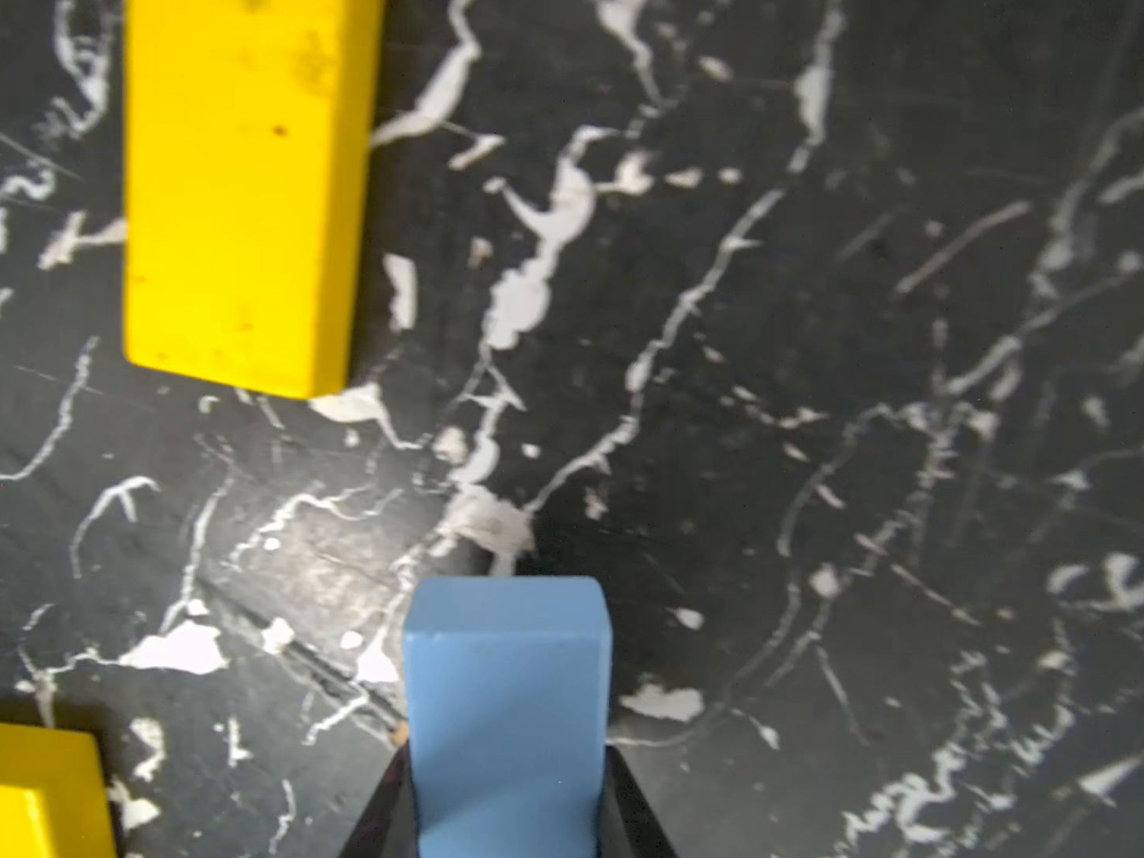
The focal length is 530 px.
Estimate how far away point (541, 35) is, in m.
0.078
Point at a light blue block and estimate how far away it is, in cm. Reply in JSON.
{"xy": [506, 641], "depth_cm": 7.1}
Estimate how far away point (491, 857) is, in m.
0.082
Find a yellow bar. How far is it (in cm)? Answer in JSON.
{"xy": [250, 72], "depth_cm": 7.0}
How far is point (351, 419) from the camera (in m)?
0.094
